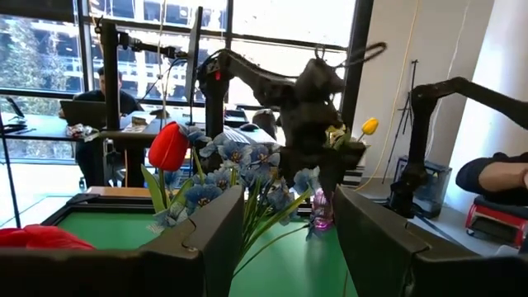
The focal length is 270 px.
width of the red tulip near 167,152? Give it in millimeters. Reply in plain English.
Close to 33 mm.

what is distance between the stem near 281,236 and the red tulip near 167,152
Give it in millimeters. Reply in plain English.
Just about 482 mm.

